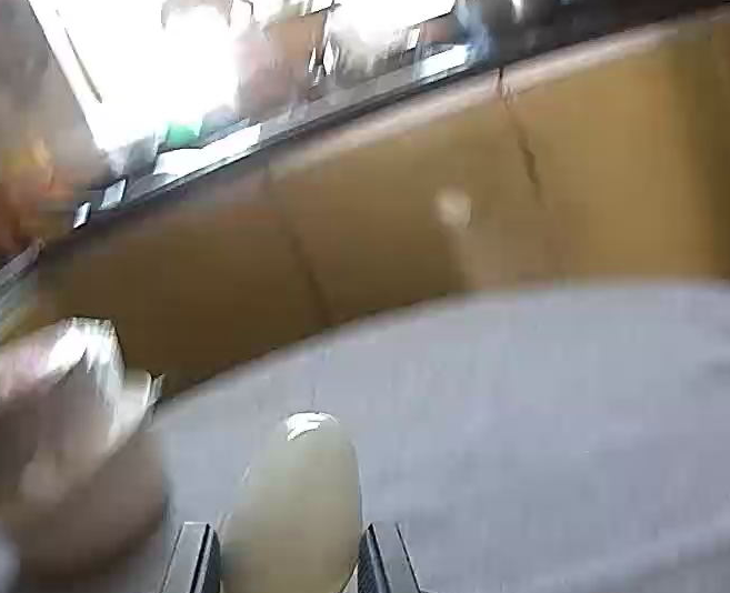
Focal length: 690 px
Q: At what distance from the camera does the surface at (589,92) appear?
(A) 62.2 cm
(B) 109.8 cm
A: (B) 109.8 cm
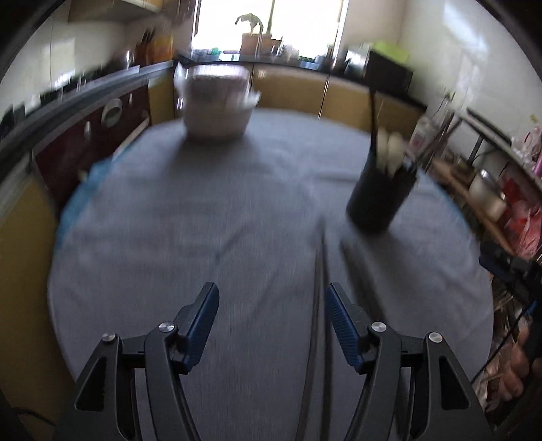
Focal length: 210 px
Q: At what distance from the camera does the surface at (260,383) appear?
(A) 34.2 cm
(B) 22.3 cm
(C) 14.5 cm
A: (C) 14.5 cm
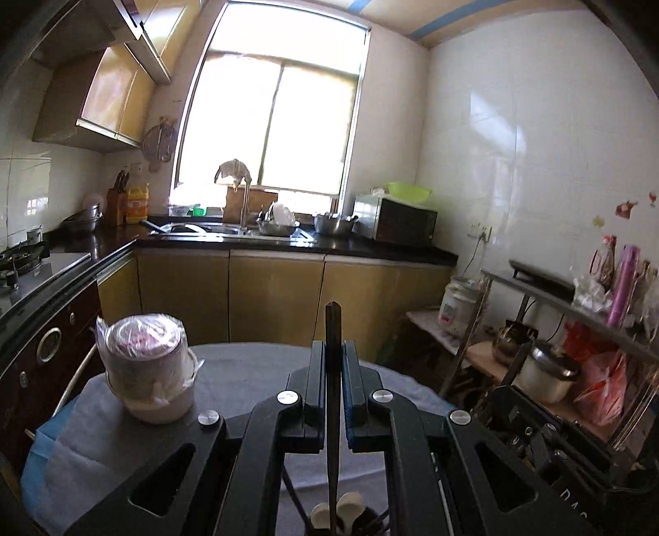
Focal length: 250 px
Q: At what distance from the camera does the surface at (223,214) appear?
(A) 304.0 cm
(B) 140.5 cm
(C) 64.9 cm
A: (B) 140.5 cm
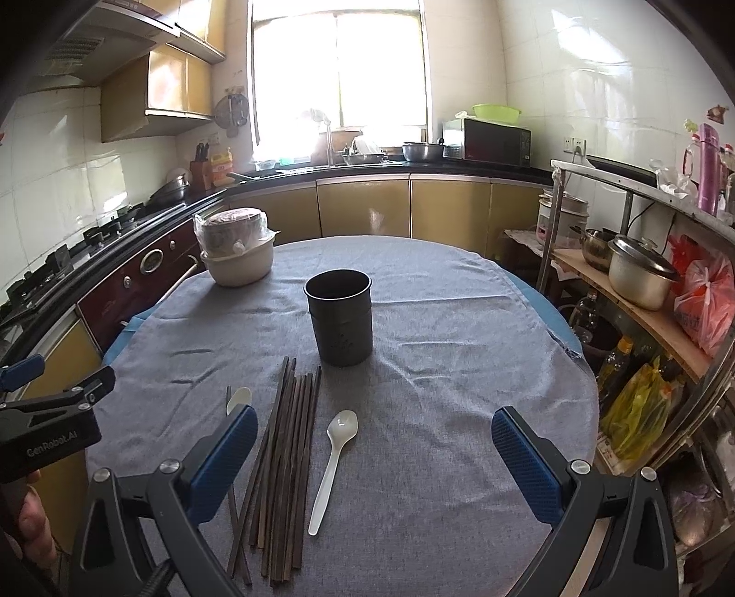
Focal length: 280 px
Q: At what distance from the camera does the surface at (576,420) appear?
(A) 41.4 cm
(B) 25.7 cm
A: (B) 25.7 cm
